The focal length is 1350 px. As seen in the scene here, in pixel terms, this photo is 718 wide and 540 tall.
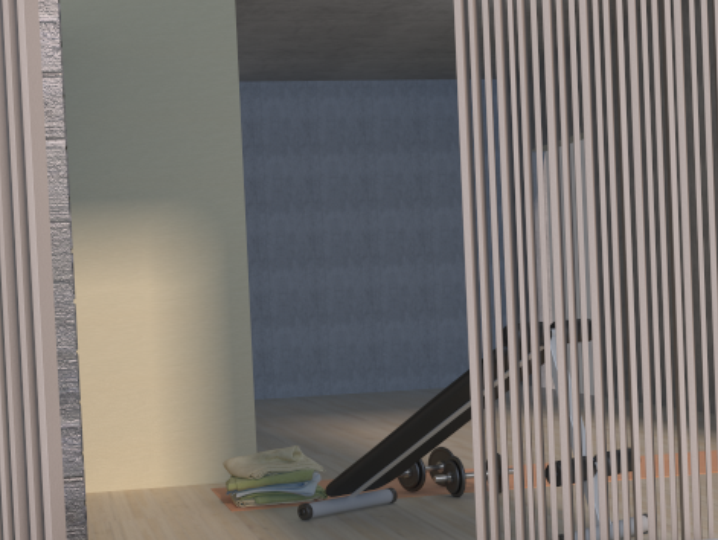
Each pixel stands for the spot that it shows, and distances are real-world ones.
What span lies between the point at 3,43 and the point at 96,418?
3.68m

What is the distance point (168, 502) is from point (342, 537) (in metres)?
1.31

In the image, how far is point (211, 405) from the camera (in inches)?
253

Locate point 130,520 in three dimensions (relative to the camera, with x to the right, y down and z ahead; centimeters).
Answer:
(-92, 101, 541)

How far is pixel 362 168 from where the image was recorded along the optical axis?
12053 millimetres

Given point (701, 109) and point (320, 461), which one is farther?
point (701, 109)

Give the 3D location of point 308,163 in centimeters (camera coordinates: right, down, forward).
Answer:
(-44, -93, 1194)

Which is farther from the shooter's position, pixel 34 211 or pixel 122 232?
pixel 122 232

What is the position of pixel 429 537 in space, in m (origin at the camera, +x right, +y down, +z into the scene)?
(0.25, 0.95, 4.74)

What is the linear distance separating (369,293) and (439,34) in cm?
279

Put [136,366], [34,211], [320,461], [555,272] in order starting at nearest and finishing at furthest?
[34,211] → [555,272] → [136,366] → [320,461]

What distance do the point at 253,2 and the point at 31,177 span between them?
6.09m

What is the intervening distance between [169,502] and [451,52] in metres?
5.94

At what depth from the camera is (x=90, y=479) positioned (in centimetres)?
630

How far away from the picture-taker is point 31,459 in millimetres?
2812

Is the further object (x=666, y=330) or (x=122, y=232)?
(x=122, y=232)

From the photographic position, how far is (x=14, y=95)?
2.83 meters

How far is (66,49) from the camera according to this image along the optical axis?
633 cm

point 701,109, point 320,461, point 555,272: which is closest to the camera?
point 555,272

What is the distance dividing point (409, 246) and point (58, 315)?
888cm

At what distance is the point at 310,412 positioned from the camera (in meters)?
10.2

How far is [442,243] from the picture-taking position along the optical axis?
12.2m

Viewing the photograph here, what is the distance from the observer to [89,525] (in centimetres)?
534
